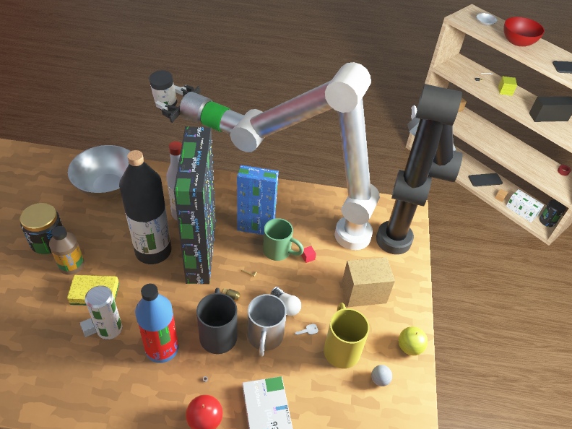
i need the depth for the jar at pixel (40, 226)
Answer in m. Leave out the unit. 1.24
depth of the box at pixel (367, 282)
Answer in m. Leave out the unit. 1.20
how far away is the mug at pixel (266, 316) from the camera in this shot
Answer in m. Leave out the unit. 1.22
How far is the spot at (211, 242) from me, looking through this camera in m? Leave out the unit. 1.28
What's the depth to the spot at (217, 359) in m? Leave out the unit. 1.16
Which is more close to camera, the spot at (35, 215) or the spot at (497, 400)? spot at (35, 215)
